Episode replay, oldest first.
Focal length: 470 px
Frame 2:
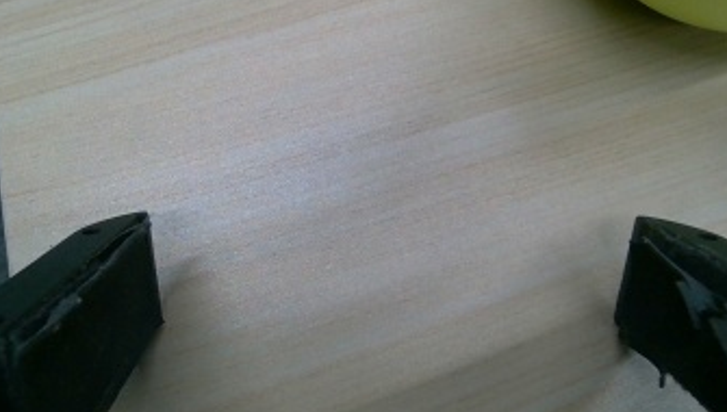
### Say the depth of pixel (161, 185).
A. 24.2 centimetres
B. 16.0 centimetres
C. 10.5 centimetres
C

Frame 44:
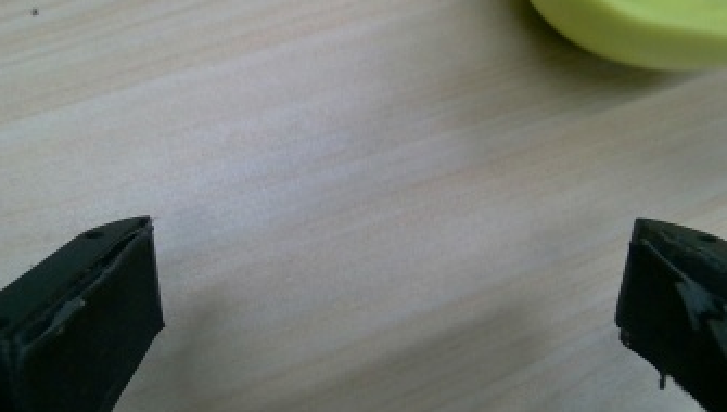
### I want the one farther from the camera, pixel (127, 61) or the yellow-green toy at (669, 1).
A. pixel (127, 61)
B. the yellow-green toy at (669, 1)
A

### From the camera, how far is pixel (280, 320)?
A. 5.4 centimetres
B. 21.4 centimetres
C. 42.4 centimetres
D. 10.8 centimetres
D

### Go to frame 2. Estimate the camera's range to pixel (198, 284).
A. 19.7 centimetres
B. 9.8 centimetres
B

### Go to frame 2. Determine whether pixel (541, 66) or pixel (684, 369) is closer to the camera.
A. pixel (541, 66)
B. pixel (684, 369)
B

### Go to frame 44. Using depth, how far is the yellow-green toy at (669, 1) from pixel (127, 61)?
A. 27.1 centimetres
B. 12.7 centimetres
B

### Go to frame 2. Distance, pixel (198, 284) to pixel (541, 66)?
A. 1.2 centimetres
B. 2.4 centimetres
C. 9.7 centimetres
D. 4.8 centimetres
C

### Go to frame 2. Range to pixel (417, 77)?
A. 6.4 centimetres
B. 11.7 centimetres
B

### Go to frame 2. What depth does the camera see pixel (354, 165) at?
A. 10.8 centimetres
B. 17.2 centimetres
A

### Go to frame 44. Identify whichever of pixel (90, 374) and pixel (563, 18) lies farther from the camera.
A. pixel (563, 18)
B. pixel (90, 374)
A

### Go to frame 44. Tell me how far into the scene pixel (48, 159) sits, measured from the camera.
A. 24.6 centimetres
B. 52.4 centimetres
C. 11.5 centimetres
C

